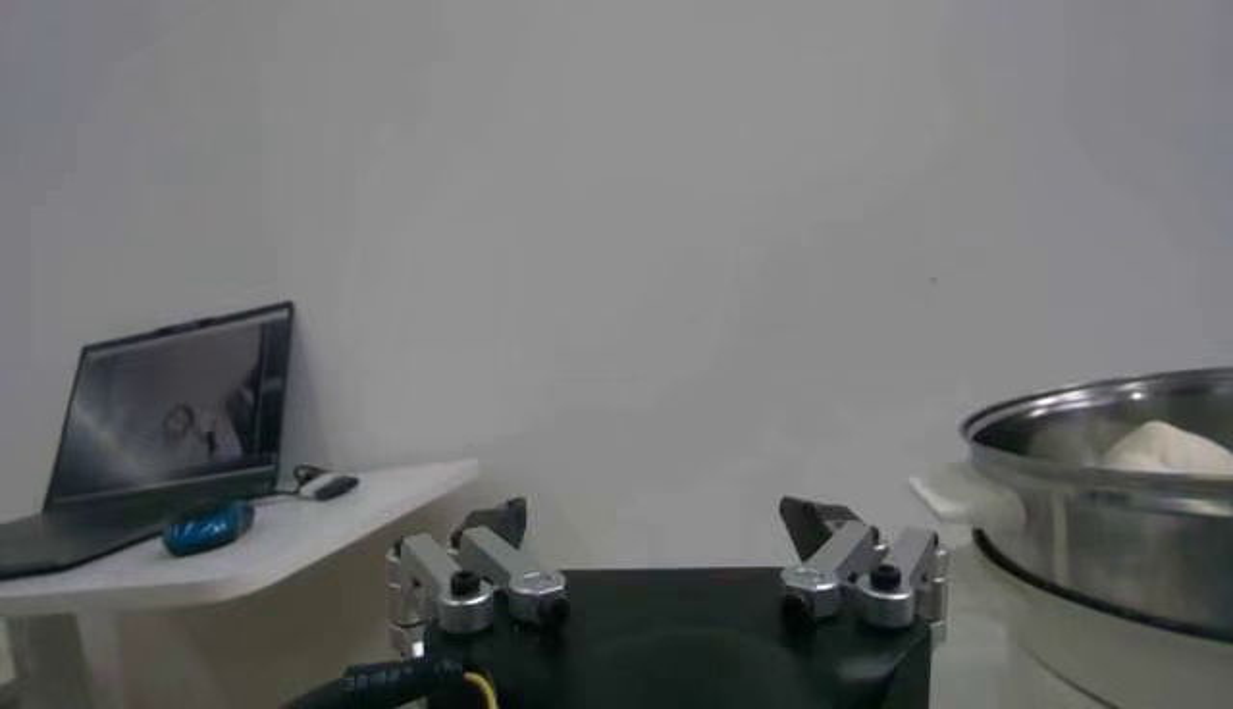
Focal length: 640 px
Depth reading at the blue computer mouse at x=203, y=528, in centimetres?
49.1
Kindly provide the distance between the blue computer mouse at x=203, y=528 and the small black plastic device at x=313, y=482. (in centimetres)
17.4
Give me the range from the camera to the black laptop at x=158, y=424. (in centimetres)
80.2
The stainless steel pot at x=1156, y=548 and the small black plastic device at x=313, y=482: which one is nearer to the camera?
stainless steel pot
